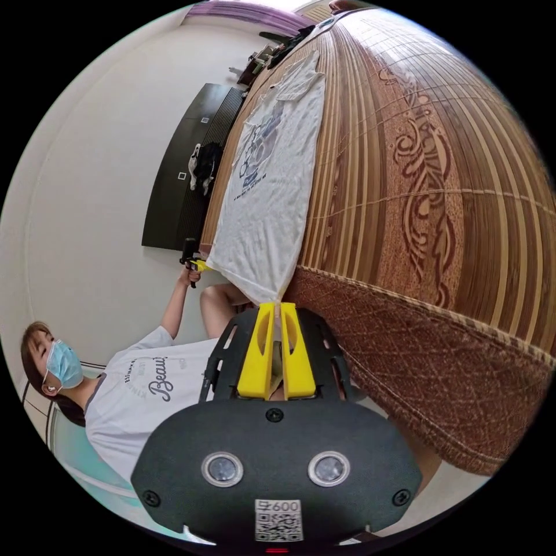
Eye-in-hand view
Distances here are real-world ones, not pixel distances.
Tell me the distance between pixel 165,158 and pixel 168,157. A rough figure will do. Looks like 3 cm.
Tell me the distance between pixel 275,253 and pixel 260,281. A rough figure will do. Looks like 6 cm.
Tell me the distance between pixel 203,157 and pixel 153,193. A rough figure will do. Looks like 66 cm.
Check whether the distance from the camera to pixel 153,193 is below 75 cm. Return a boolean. False
